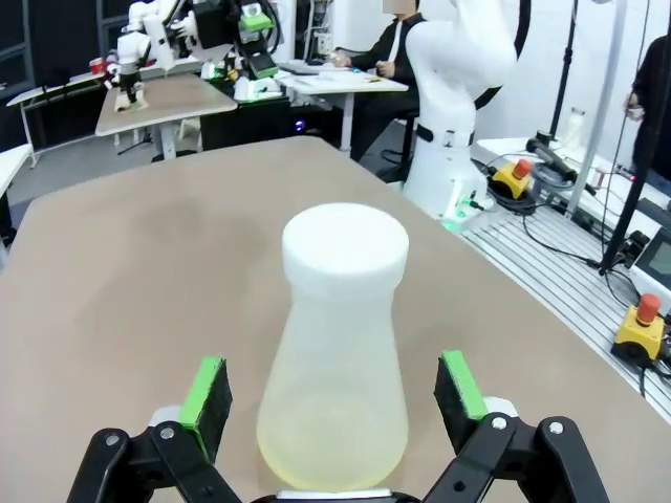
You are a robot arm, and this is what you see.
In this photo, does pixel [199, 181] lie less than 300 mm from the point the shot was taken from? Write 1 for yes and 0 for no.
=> 0
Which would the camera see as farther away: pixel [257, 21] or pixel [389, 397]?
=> Pixel [257, 21].
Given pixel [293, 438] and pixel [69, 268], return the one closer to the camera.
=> Pixel [293, 438].
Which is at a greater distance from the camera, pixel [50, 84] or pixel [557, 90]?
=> Pixel [50, 84].
